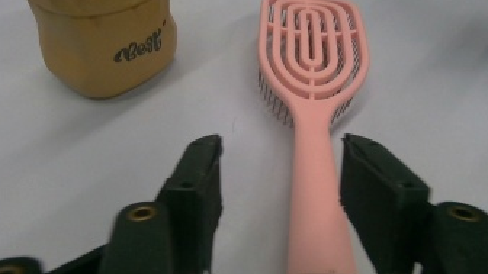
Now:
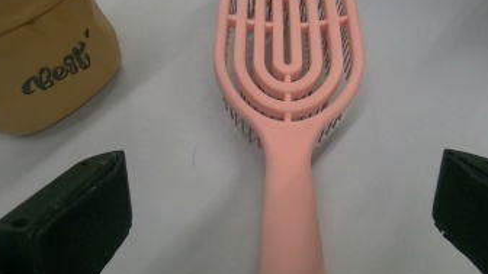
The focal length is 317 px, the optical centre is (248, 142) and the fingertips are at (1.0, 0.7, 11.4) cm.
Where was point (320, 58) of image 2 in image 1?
[336, 57]
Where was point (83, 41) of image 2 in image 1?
[160, 28]
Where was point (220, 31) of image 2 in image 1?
[261, 33]
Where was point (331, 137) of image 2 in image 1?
[341, 121]
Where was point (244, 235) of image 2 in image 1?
[275, 185]
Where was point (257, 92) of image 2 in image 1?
[290, 76]
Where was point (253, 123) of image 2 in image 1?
[286, 99]
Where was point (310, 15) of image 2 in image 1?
[328, 28]
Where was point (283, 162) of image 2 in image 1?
[309, 128]
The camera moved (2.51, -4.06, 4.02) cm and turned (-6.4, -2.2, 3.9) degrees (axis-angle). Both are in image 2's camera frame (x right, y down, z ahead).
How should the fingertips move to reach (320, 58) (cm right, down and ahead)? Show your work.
Same point in image 1: (336, 57)
Lens distortion: small
With the camera's turn undone = (336, 57) rotated by (6.4, 2.2, -3.9) degrees = (345, 10)
Shift in y = 10 - 58 = -48 px
Pixels from centre = 10 - 142 = -132 px
Depth = (focal length * move down - pixels from centre * move ahead) / shift = (317 * (-4.06) - (-132) * 4.02) / (-48) = (-1287.02 - (-530.64)) / (-48) = -756.38 / (-48) = 15.8 cm
Right of the camera = (x - centre x) * depth / focal length = (320 - 248) * 15.8 / 317 = 3.6 cm
Down from the camera = (y - centre y) * depth / focal length = (58 - 142) * 15.8 / 317 = -4.2 cm
From the fingertips = (right, down, depth) - fingertips = (3.6, -4.2, 15.8) - (1.0, 0.7, 11.4) = (2.6, -4.9, 4.4) cm
Is that point where the fingertips would close? no
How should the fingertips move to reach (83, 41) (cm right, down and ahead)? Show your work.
Same point in image 1: (160, 28)
Lens distortion: small
With the camera's turn undone = (160, 28) rotated by (6.4, 2.2, -3.9) degrees = (160, -6)
Shift in x = 160 - 83 = 77 px
Pixels from centre = 160 - 248 = -88 px
Depth = (focal length * move right - pixels from centre * move ahead) / shift = (317 * 2.51 - (-88) * 4.02) / 77 = (795.67 - (-353.76)) / 77 = 1149.43 / 77 = 14.9 cm
Right of the camera: about -7.9 cm
Down from the camera: about -4.8 cm
From the fingertips = (right, down, depth) - fingertips = (-7.9, -4.8, 14.9) - (1.0, 0.7, 11.4) = (-8.9, -5.5, 3.5) cm
Is that point where the fingertips would close? no
